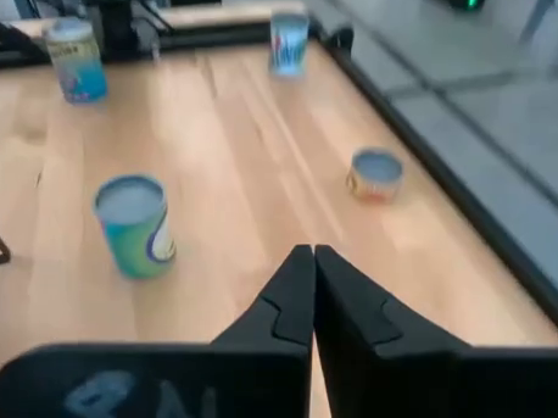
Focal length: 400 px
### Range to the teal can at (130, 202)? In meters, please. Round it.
Maybe 0.36 m.

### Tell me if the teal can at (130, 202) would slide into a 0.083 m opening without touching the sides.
Yes

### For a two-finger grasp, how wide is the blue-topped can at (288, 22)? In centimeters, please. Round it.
6 cm or so.

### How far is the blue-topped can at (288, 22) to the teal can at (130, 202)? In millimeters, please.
Just about 435 mm.

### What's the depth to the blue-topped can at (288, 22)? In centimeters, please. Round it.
That's 64 cm.

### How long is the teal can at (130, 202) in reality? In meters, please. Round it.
Maybe 0.10 m.

